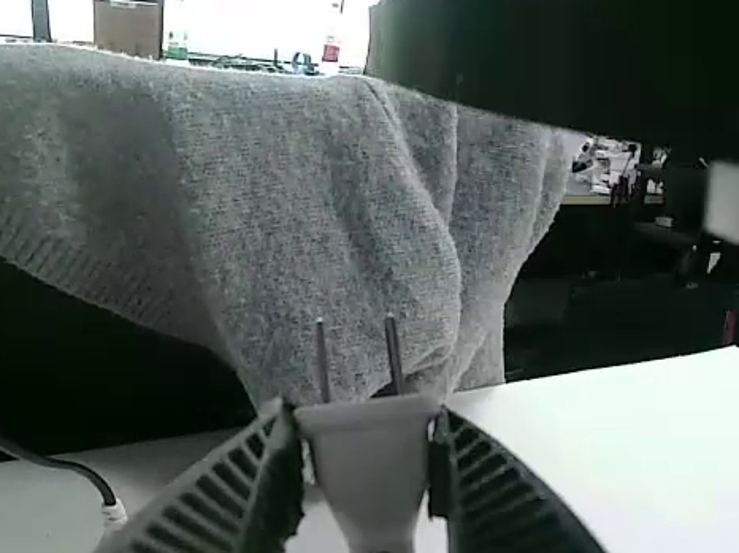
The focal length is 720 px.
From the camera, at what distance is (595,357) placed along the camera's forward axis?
3.983 ft

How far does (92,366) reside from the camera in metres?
0.420

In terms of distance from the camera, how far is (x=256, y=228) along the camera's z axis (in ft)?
1.145

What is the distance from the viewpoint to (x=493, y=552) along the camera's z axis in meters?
0.092

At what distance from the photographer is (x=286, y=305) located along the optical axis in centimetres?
35.3

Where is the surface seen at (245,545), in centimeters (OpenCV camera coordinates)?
(-1.6, 3.5, 9.3)

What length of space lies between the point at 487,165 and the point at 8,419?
0.316m

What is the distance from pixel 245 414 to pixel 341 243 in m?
0.148

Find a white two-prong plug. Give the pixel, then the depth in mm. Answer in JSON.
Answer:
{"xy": [376, 515], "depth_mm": 123}

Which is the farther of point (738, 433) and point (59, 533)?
point (738, 433)

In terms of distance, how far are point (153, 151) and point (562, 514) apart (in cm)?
28.9

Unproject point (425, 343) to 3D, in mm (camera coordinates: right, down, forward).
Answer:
(29, 35, 374)

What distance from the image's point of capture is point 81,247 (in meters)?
0.349

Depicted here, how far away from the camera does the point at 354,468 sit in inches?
4.78

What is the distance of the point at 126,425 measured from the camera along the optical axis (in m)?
0.430

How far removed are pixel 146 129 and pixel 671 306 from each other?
1.071 metres

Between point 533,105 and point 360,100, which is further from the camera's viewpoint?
point 360,100

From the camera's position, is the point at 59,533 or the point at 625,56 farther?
the point at 59,533
